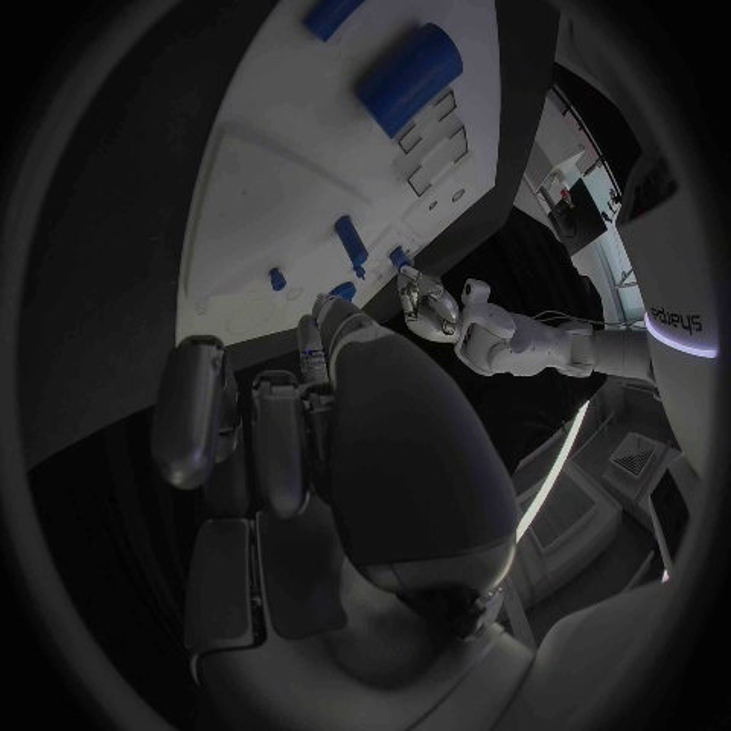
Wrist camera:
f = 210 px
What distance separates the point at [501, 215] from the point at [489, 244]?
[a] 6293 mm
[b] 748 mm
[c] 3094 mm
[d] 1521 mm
[b] 748 mm

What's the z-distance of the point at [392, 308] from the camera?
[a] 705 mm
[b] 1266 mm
[a] 705 mm

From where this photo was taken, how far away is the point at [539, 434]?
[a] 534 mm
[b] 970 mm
[b] 970 mm

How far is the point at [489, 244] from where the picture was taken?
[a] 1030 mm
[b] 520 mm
[a] 1030 mm

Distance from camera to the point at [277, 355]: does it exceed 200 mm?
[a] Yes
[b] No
[a] Yes

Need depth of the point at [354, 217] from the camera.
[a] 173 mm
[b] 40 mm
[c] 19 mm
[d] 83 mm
[a] 173 mm

